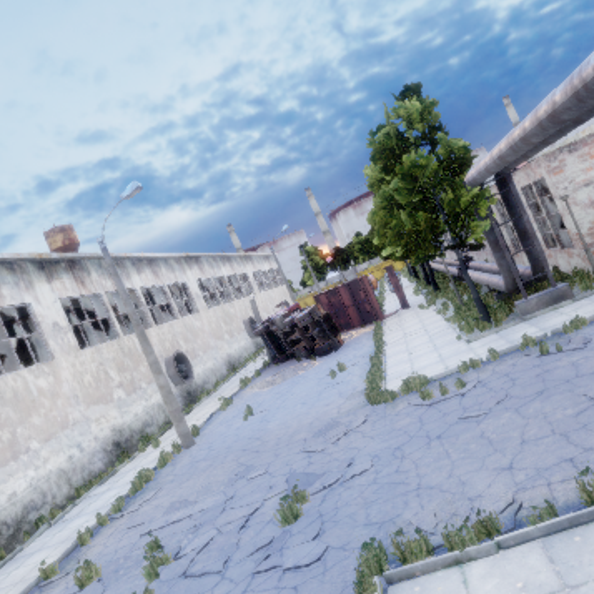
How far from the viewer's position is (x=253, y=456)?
51.7 feet

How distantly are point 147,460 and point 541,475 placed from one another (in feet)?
58.4

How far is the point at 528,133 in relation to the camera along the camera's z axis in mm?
10491

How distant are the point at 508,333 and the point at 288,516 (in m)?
10.4

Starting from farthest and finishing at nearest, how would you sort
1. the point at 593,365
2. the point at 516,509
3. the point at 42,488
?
the point at 42,488, the point at 593,365, the point at 516,509

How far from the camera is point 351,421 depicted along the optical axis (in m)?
15.0

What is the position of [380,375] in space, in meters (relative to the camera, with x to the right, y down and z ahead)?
(2.75, 2.59, 17.62)

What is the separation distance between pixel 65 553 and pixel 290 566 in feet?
27.9

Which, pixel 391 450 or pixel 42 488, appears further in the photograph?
pixel 42 488

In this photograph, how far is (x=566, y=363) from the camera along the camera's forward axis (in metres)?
12.2

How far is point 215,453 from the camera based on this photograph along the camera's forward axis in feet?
59.8

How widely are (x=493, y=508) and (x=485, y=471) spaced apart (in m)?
1.29

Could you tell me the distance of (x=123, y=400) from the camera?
86.0ft

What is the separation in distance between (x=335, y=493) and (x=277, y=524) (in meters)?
1.28

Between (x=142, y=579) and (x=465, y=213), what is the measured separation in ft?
46.1

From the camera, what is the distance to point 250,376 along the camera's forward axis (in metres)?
35.1

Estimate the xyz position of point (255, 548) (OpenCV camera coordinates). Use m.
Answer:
(-0.75, 4.52, 9.61)

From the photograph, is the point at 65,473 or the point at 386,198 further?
the point at 386,198

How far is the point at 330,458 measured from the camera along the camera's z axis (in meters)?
12.7

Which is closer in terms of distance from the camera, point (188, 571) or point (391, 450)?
point (188, 571)

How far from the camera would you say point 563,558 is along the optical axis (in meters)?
6.07

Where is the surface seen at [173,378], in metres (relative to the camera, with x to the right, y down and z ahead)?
(-7.27, 4.83, 31.54)

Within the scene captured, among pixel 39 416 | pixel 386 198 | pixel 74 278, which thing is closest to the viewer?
pixel 39 416
